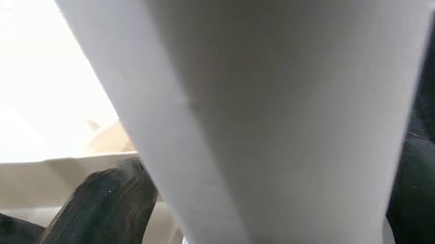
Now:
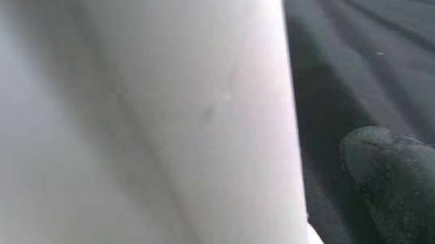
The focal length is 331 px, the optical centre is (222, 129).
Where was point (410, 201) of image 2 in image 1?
on the gripper
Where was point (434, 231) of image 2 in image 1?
on the gripper
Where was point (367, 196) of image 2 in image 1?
on the gripper
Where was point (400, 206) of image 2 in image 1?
on the gripper
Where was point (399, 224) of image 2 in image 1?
on the gripper
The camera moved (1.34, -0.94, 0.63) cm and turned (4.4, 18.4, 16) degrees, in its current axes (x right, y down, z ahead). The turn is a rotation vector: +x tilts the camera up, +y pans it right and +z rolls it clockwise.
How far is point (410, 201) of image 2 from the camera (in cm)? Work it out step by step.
In image 1: it moves with the camera, so can't triangulate
Estimated depth: about 6.9 cm
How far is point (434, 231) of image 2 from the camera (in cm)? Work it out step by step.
In image 1: it moves with the camera, so can't triangulate
Estimated depth: about 6.4 cm
